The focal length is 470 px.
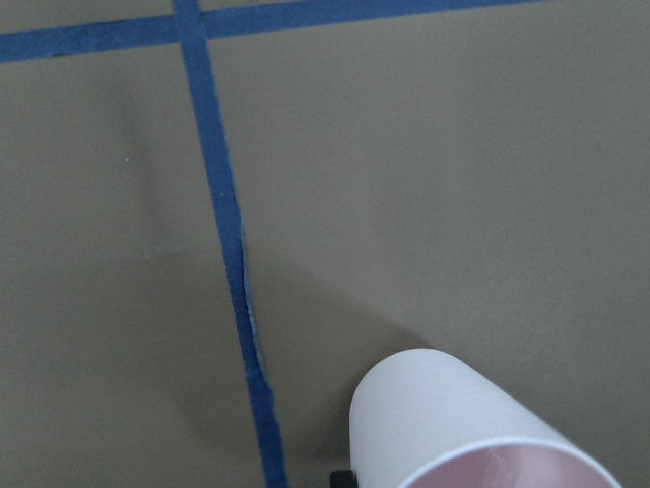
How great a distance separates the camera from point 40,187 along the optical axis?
0.583ft

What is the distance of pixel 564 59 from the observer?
20.6 centimetres

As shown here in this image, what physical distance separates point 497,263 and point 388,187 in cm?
6.2

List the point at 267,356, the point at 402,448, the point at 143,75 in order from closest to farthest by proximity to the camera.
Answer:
the point at 402,448 → the point at 143,75 → the point at 267,356

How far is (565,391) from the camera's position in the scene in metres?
0.227

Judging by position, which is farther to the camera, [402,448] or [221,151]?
[221,151]

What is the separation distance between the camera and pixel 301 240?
197mm

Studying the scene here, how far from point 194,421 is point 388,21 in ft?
0.602

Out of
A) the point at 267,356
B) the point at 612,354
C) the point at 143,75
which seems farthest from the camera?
the point at 612,354

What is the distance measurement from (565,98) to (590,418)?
154 mm

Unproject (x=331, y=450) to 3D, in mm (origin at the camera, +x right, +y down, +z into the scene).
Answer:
(3, 91, 211)

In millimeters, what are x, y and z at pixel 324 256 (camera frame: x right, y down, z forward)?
(0, 4, 199)

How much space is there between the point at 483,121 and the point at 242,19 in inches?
4.24

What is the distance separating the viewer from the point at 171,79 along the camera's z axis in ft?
0.592

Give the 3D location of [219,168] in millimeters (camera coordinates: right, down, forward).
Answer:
(-42, -31, 187)

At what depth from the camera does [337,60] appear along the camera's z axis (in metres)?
0.190

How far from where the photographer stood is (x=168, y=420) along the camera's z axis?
19.7cm

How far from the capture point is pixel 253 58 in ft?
0.605

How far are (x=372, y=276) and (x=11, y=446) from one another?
16.2 centimetres

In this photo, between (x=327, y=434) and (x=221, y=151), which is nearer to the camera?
(x=221, y=151)

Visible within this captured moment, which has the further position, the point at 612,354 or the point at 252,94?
the point at 612,354

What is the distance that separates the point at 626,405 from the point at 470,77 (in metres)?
0.177

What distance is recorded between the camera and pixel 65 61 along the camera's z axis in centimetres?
17.4
